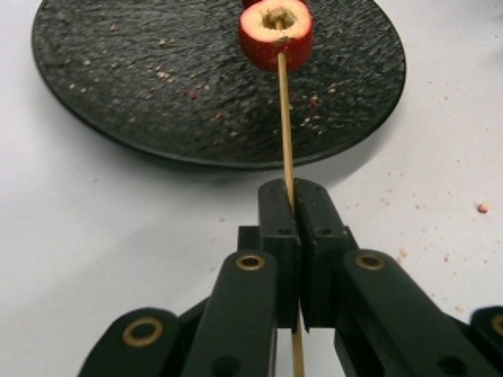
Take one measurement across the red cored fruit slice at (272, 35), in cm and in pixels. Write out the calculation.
Actual size ≈ 3.0 cm
Edges: (239, 35), (312, 35)
Apparent size = 312 - 239 = 73 px
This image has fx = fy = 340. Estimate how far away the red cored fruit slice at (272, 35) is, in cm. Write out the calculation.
Distance = focal length × actual size / apparent size = 340 × 3.0 / 73 = 14.0 cm
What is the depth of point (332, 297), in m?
0.078
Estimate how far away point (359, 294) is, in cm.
6.3
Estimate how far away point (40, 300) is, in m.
0.127
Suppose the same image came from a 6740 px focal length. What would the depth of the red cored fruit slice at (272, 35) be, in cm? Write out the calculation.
Distance = focal length × actual size / apparent size = 6740 × 3.0 / 73 = 277.0 cm
